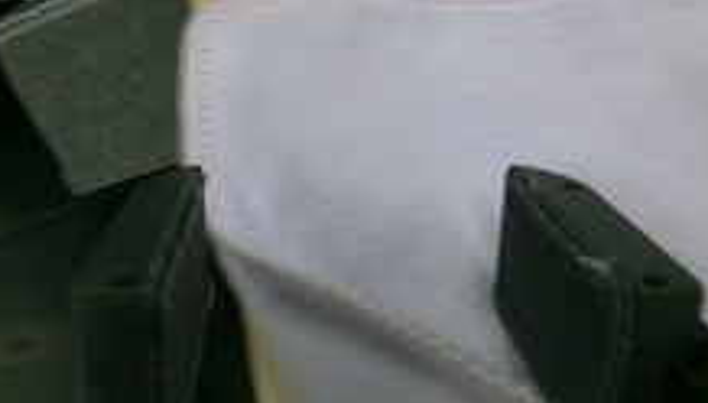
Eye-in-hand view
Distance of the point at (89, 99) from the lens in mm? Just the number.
1181
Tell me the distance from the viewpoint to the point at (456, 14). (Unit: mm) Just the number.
177
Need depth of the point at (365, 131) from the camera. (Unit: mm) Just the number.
161
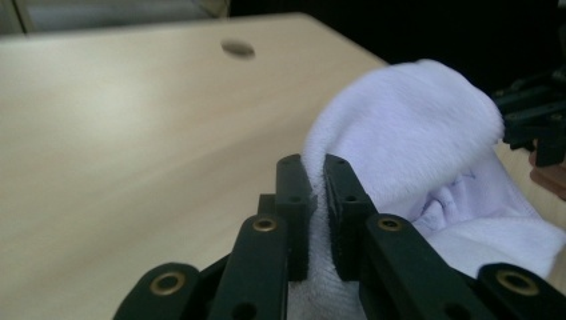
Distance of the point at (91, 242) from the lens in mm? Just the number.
180
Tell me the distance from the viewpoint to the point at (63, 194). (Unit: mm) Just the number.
196
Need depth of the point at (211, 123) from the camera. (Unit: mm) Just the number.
284
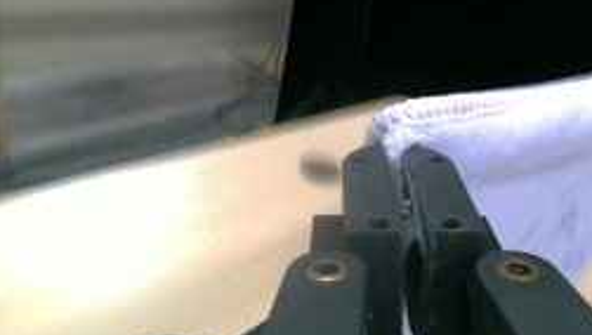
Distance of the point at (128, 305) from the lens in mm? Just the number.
382
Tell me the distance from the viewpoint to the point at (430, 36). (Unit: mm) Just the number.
1413
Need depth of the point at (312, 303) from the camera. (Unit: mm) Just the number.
65
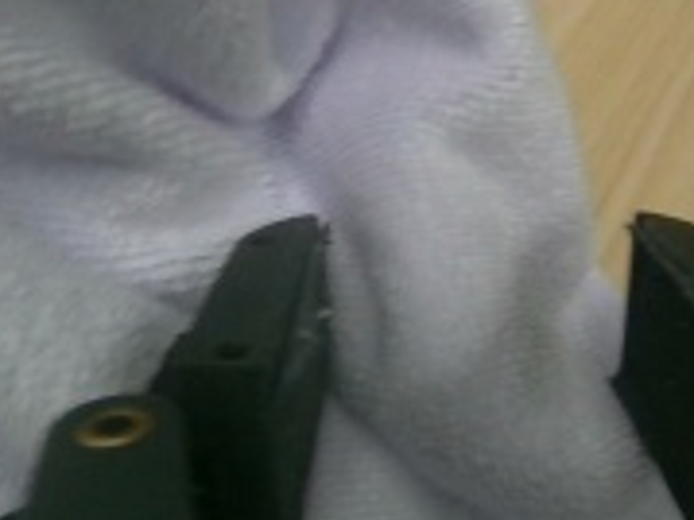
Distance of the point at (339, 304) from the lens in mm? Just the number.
99
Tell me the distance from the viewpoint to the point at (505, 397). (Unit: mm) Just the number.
92
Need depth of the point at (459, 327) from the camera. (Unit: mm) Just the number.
92
